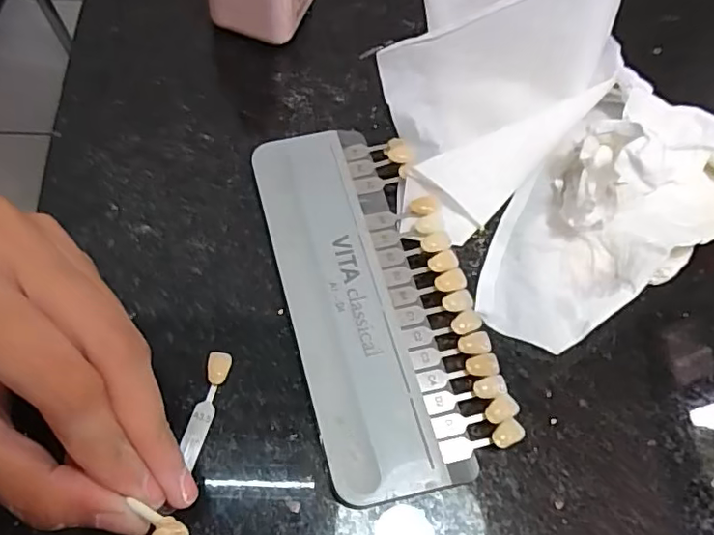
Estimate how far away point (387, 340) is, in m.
0.21
